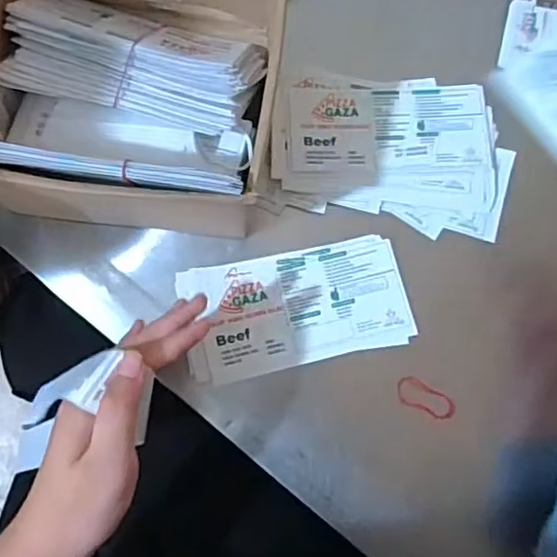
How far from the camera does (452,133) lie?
0.455m

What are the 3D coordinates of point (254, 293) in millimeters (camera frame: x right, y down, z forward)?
(-20, 9, 431)

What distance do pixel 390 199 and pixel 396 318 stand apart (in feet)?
0.290

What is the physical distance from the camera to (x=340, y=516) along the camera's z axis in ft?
1.357

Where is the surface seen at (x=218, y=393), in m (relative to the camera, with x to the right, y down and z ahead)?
(-0.044, 0.077, 0.416)

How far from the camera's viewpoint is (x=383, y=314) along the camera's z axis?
17.01 inches

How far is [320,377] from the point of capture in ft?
1.388

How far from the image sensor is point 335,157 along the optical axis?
0.447 metres

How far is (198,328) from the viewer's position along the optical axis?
34.0 centimetres

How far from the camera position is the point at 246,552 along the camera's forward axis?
48.3cm

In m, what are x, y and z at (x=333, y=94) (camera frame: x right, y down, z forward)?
(0.039, -0.142, 0.455)

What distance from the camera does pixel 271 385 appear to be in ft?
1.380

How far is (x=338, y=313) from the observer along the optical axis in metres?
0.431
